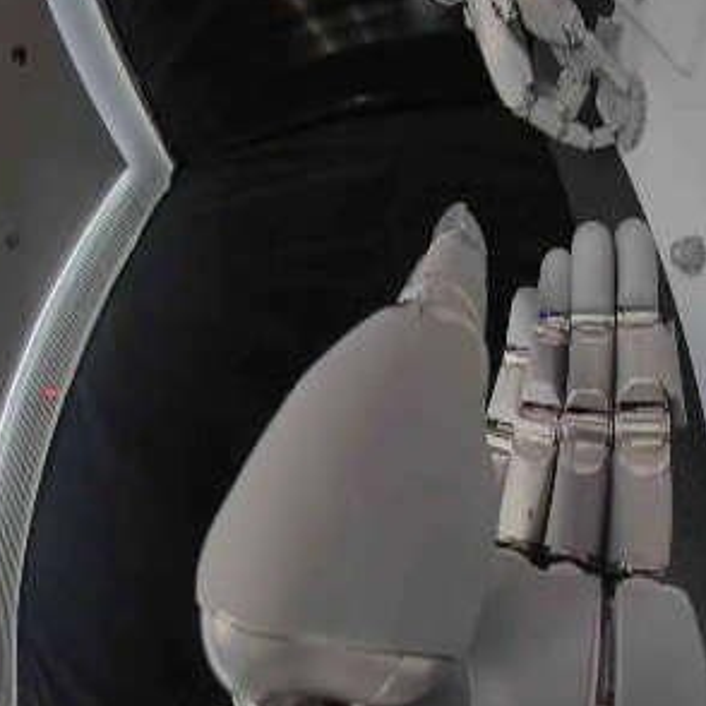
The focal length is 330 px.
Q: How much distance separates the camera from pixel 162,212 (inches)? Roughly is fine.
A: 61
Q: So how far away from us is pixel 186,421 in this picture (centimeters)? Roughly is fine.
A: 94
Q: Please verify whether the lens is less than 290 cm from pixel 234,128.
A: yes
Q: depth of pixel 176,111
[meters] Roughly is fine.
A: 1.33
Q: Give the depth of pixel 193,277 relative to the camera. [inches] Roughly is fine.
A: 47
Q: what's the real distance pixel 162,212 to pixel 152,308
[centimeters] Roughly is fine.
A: 57
